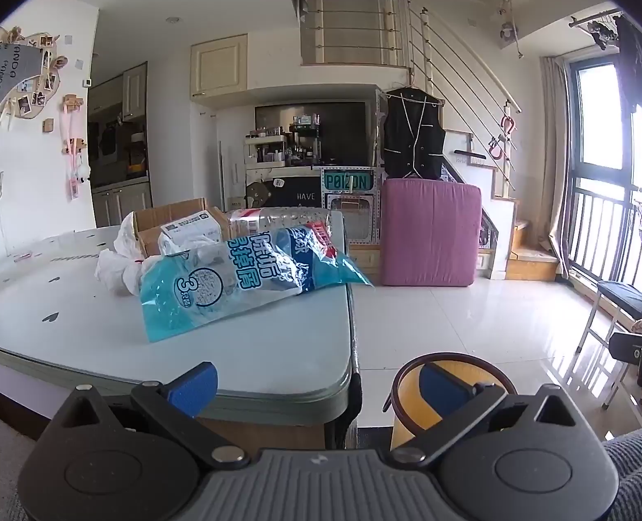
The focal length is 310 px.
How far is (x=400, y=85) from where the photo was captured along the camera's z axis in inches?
74.47

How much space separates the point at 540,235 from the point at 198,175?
3200 millimetres

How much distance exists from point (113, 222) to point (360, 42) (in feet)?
8.95

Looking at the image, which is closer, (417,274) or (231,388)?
(231,388)

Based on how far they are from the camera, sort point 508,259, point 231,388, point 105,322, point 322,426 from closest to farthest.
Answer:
point 231,388, point 322,426, point 105,322, point 508,259

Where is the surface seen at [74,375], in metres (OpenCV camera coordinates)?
(-0.206, 0.089, 0.179)

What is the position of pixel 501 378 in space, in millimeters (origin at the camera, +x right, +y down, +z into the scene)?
(345, 215, 476)

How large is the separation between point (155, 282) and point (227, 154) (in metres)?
2.67

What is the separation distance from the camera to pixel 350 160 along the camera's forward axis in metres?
2.52

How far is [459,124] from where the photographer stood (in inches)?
77.09

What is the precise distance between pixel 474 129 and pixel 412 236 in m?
1.00

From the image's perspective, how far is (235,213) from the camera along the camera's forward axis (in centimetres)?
47.0

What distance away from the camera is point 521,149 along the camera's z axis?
7.668 ft

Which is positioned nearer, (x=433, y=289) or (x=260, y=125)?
(x=433, y=289)

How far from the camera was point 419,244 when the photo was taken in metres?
2.05

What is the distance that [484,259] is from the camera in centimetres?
228.2

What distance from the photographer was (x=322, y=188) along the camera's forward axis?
2.19m
